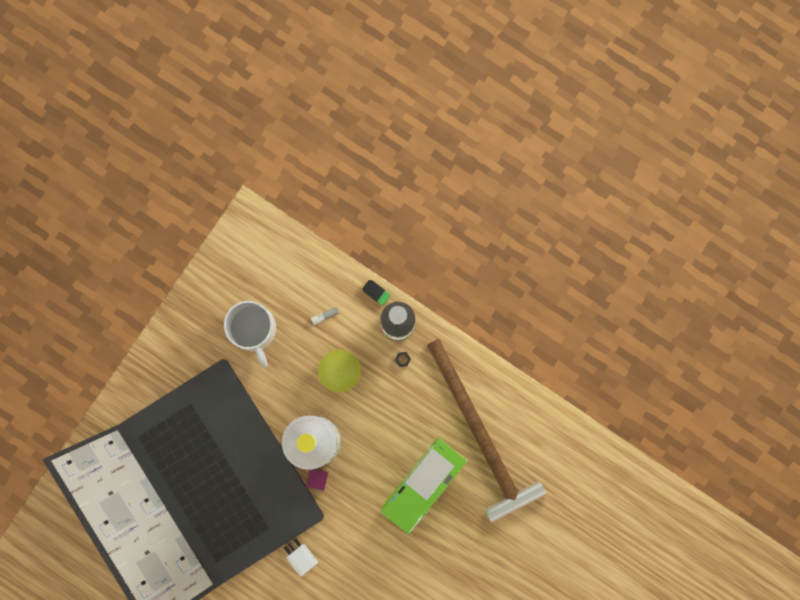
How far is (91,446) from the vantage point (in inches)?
104.70

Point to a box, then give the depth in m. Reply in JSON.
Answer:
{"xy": [423, 485], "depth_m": 2.538}

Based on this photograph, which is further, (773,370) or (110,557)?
(773,370)

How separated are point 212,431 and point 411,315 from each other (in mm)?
430

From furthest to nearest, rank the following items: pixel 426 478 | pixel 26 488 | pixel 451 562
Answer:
pixel 26 488, pixel 451 562, pixel 426 478

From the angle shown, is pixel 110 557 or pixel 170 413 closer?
pixel 110 557

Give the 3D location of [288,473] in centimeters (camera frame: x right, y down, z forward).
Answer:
(-19.8, 30.9, 273.6)

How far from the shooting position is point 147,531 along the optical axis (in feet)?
8.708

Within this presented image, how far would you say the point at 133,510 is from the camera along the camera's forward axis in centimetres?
265.5

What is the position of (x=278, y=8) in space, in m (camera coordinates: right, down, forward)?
(-0.280, -0.672, 3.544)

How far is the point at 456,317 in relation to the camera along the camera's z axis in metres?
3.485

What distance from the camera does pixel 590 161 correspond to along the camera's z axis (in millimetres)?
3515

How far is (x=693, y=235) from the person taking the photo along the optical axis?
137.82 inches

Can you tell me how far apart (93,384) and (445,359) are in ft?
3.502

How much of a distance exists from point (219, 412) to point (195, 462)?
0.322 feet

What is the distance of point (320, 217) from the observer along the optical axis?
137.94 inches

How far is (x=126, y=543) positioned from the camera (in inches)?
102.32

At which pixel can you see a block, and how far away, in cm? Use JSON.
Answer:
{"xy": [317, 479], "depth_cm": 271.4}

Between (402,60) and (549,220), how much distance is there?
1.639ft
